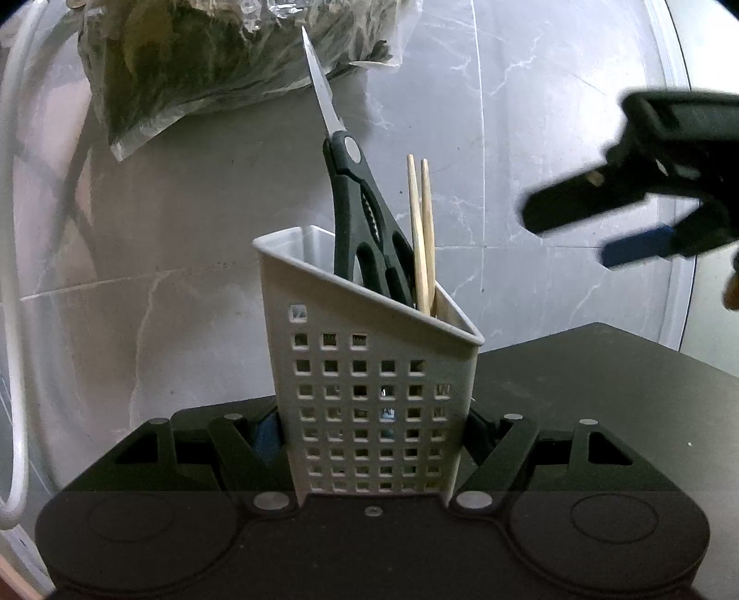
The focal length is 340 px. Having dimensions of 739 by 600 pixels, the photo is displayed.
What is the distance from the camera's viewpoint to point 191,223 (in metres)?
0.27

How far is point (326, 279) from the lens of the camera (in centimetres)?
10.1

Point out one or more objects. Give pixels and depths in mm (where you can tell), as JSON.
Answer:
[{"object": "white hose", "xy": [12, 323]}, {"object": "grey marble-veined tiled wall", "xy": [531, 139], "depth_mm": 391}, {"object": "utensil holder", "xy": [370, 397], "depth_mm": 112}]

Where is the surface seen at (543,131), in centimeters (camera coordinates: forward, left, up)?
(39.6, -24.1, 26.2)

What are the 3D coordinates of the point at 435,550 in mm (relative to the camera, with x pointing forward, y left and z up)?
(45, -10, -38)

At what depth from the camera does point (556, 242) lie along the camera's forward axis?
1.498 feet

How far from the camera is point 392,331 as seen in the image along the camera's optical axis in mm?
105

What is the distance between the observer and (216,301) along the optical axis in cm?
30.1

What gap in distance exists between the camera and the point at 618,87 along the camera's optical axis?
44.4 centimetres

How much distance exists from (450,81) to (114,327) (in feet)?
1.47

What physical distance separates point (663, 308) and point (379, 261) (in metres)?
1.00

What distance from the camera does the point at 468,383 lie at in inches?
4.35

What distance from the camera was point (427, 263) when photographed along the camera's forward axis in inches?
7.76

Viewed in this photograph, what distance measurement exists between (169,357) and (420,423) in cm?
28.2

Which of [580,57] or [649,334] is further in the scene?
[649,334]

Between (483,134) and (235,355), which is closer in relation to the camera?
(235,355)

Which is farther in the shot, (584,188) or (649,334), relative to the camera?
(649,334)

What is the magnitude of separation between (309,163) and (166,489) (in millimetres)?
303
